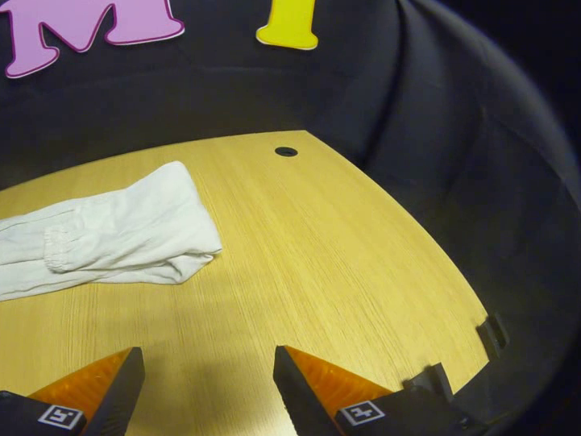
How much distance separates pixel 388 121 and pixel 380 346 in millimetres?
707

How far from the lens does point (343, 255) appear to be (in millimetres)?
382

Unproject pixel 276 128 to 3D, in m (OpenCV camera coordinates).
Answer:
(-0.023, -0.288, 0.700)

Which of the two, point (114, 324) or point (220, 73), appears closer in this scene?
point (114, 324)

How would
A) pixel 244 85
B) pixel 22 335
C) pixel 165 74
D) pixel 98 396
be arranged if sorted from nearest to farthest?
pixel 98 396
pixel 22 335
pixel 165 74
pixel 244 85

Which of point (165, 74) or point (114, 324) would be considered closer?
point (114, 324)

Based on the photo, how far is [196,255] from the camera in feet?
1.048

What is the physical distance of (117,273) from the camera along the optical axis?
10.89 inches

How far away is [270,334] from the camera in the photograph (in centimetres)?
26.6

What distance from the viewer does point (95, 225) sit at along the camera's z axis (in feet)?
0.984

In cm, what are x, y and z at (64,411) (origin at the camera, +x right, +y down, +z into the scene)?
(-6.9, 7.6, 3.7)

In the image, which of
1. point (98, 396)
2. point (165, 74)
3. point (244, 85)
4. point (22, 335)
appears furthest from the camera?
point (244, 85)

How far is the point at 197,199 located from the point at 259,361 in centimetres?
27.1

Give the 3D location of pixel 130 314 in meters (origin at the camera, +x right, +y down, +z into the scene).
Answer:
(-0.186, 0.133, 0.243)

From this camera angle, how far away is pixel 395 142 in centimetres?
73.5

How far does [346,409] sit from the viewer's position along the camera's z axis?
7.1cm

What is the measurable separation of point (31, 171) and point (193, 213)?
499 millimetres

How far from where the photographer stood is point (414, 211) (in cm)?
77.8

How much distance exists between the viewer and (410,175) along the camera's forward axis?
746 mm

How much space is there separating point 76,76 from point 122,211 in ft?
1.167

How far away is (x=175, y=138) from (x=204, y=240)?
0.400 m

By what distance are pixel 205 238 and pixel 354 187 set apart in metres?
0.349

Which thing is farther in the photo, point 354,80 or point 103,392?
point 354,80
